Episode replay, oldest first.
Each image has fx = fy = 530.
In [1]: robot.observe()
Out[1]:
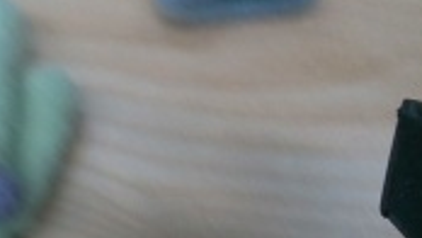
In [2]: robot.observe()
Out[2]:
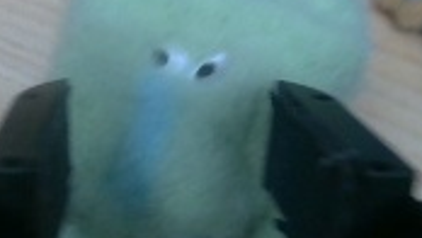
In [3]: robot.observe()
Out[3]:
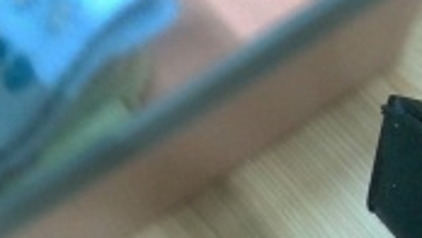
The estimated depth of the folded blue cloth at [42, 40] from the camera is 18.1 centimeters.
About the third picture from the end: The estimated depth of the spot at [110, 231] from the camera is 14.8 centimeters.
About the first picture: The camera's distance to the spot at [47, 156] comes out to 14.4 centimeters.
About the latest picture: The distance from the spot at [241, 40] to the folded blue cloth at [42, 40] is 11.0 centimeters.
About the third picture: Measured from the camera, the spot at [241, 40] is 26.2 centimeters away.
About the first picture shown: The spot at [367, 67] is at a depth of 18.3 centimeters.
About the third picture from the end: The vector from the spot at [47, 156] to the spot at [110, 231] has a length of 2.8 centimeters.
